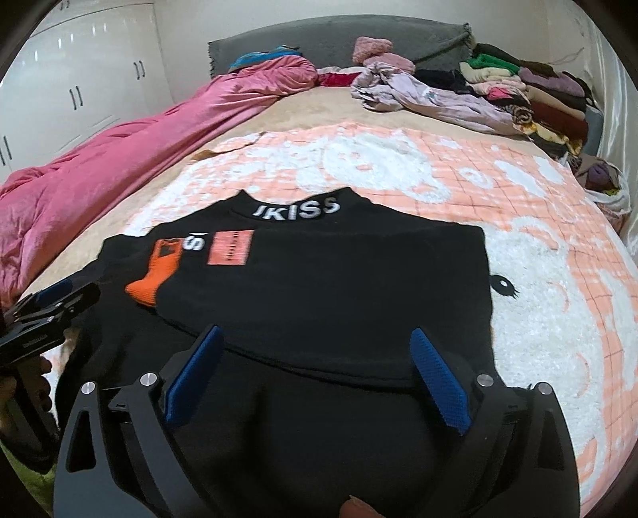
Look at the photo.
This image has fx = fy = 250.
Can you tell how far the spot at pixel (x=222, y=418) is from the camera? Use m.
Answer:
0.127 m
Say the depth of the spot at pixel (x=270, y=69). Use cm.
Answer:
108.0 cm
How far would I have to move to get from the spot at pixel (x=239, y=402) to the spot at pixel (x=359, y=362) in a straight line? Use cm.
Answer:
8.4 cm
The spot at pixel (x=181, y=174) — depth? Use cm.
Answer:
45.2 cm
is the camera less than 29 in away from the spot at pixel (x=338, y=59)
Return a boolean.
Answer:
False
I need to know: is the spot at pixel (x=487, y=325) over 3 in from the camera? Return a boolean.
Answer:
True
